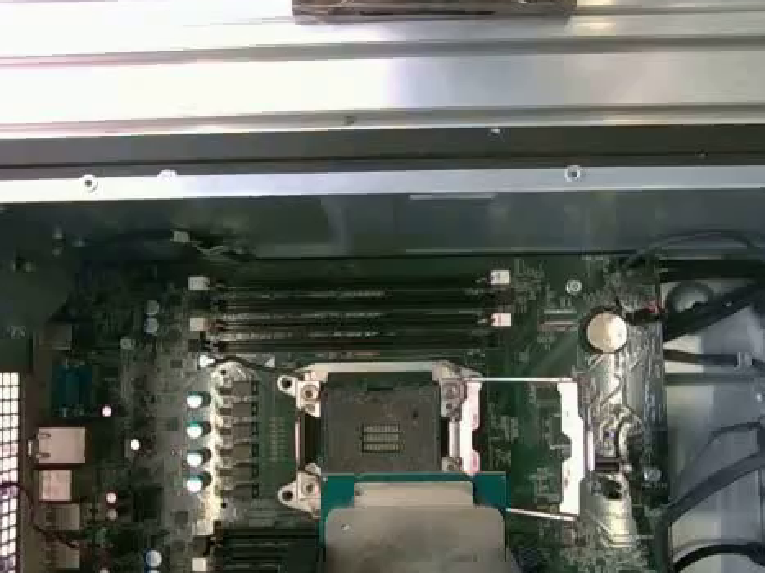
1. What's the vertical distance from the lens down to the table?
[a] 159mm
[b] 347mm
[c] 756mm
[b]
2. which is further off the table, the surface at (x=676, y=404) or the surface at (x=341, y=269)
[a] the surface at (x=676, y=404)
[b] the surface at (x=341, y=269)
[b]
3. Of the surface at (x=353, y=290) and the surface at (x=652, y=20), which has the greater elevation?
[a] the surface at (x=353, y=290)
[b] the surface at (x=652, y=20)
[a]
